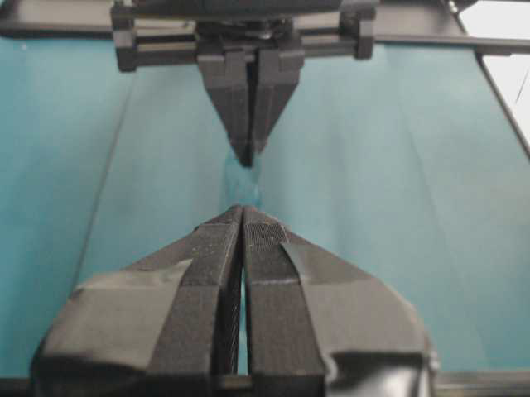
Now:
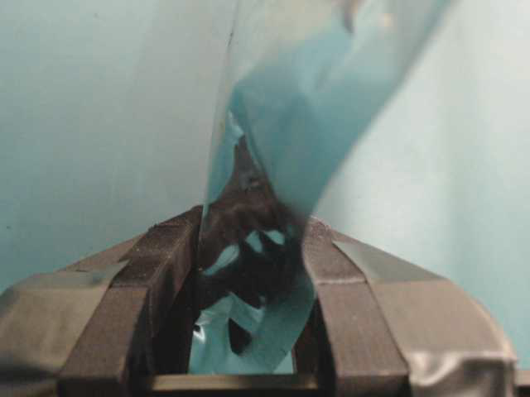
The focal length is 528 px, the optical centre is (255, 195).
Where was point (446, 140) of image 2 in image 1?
[334, 219]
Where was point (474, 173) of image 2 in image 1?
[347, 231]
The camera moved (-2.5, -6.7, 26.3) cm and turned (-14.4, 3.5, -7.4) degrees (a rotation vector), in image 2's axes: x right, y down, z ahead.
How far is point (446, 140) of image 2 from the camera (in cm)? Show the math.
In image 1: (334, 219)
Lens distortion: small
Corrected for the turn = (334, 219) rotated by (14.4, -3.5, 7.4) degrees = (307, 93)
Disparity in x = 307 - 446 = -139 px
Pixels from centre = 307 - 255 = 52 px
Depth = (focal length * move right - pixels from centre * move ahead) / disparity = (528 * (-2.5) - 52 * 26.3) / (-139) = (-1320 - 1367.6) / (-139) = -2687.6 / (-139) = 19.3 cm
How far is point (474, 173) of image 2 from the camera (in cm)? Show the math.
In image 1: (347, 231)
Lens distortion: small
Corrected for the turn = (347, 231) rotated by (14.4, -3.5, 7.4) degrees = (318, 107)
Disparity in x = 318 - 474 = -156 px
Pixels from centre = 318 - 255 = 63 px
Depth = (focal length * move right - pixels from centre * move ahead) / disparity = (528 * (-2.5) - 63 * 26.3) / (-156) = (-1320 - 1656.9) / (-156) = -2976.9 / (-156) = 19.1 cm
